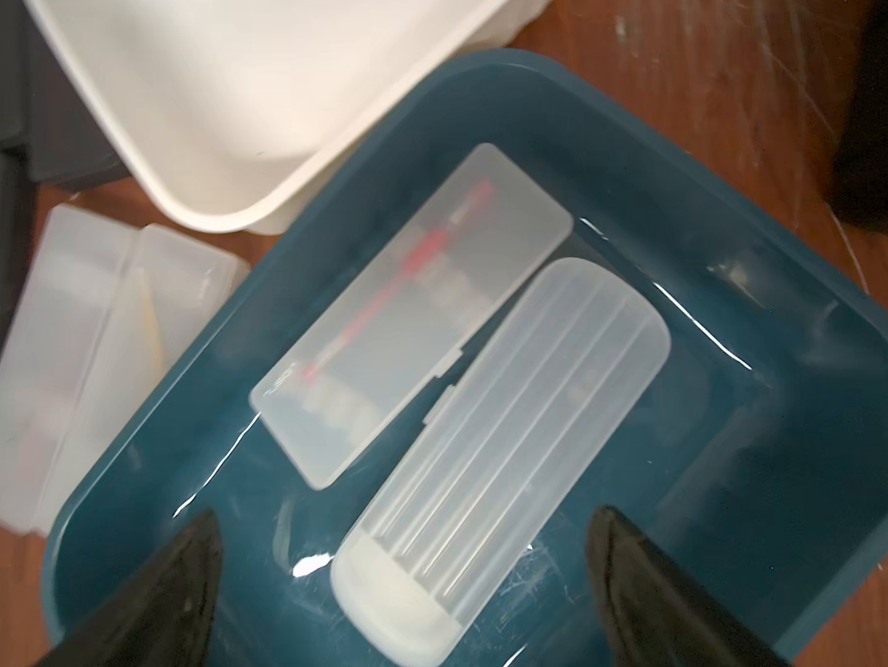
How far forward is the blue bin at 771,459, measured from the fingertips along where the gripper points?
87 mm
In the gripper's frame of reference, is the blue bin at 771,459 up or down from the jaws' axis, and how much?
down: 69 mm
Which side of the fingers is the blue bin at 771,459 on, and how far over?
right: 177 mm
